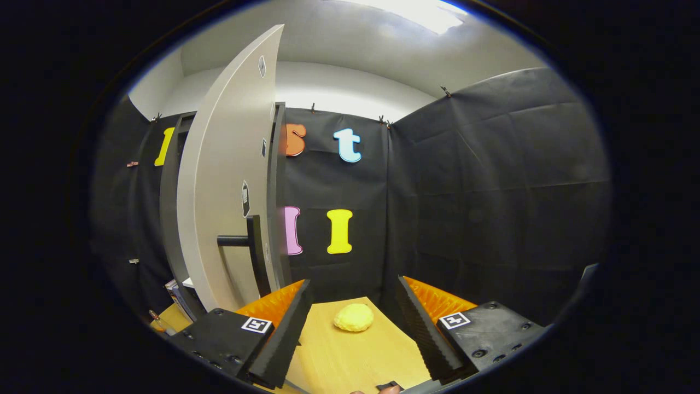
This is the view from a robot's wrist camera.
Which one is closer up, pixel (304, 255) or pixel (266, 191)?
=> pixel (266, 191)
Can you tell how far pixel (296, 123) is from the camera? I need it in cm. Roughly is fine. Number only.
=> 98
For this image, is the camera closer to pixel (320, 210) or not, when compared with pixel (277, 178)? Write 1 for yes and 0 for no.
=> 0
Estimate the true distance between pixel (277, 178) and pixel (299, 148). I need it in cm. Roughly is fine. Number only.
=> 63
